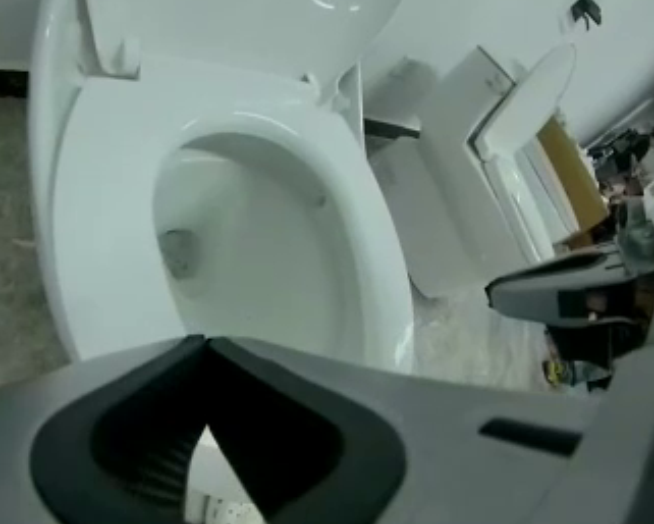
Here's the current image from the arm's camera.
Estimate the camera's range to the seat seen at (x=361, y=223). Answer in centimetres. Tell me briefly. It's about 38.0 cm away.
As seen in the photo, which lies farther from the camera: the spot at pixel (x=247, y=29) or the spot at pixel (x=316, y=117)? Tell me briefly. The spot at pixel (x=316, y=117) is the farther one.
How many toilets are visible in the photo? There are two toilets visible.
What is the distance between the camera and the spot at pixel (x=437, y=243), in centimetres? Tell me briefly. It's about 110.7 cm away.
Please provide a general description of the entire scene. A white toilet with its seat lowered and its lid raised is seen from above, with grey and black gripper parts in the foreground. A second white toilet, a brown panel and another grey and black device appear to the right. Assorted clutter is visible at the far right edge, and the floor is greyish.
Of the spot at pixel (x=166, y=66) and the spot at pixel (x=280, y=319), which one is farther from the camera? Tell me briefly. My answer is the spot at pixel (x=280, y=319).
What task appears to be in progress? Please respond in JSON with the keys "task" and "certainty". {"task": "operating a gripper at an open toilet, possibly to clean it or move its seat or lid", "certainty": "low"}
